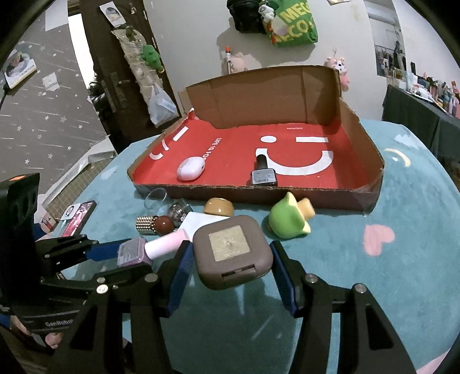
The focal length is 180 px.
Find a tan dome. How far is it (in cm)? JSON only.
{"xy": [218, 207], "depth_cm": 19.4}
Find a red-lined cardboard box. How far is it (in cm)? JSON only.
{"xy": [371, 161], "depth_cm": 14.9}
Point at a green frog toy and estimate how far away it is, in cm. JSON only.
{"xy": [287, 220], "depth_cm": 16.0}
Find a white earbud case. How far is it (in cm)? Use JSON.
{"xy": [191, 168], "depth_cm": 27.9}
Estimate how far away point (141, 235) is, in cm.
23.0
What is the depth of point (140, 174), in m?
0.282
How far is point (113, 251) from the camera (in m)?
0.151
